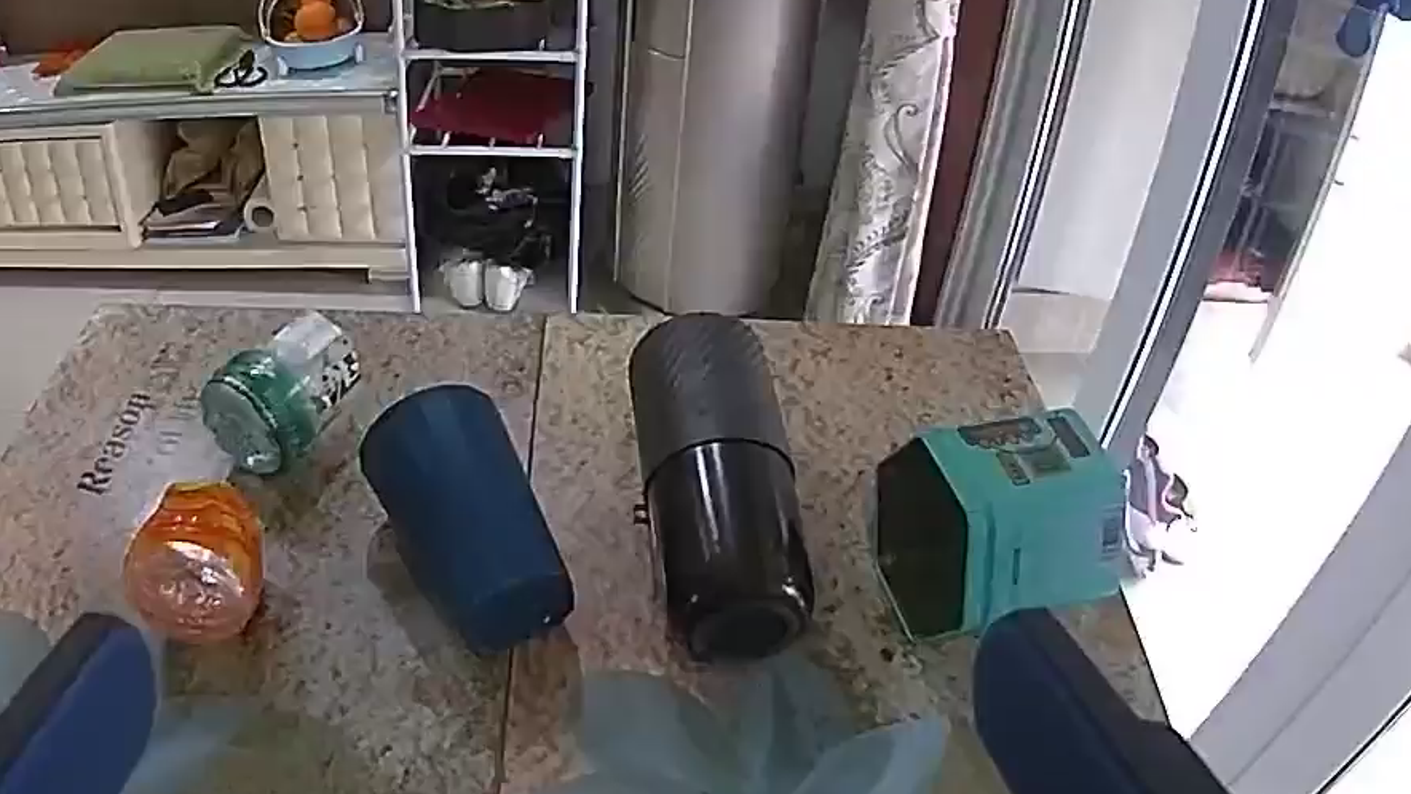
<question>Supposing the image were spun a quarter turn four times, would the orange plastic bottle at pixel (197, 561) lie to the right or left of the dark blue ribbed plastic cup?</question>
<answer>left</answer>
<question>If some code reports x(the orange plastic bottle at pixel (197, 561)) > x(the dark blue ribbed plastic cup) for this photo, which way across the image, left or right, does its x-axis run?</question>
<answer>left</answer>
